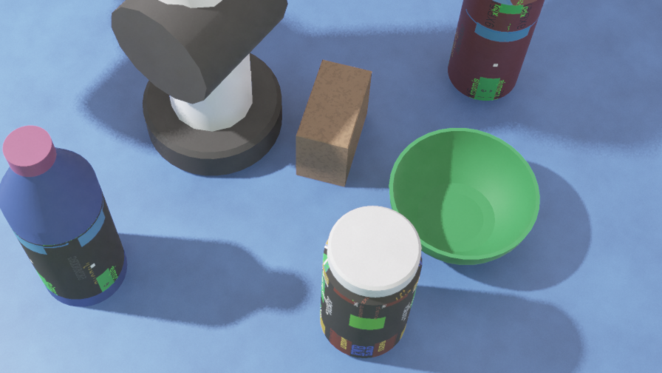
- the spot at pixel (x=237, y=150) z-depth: 752 millimeters
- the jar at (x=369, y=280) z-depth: 593 millimeters
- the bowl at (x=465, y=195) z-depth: 772 millimeters
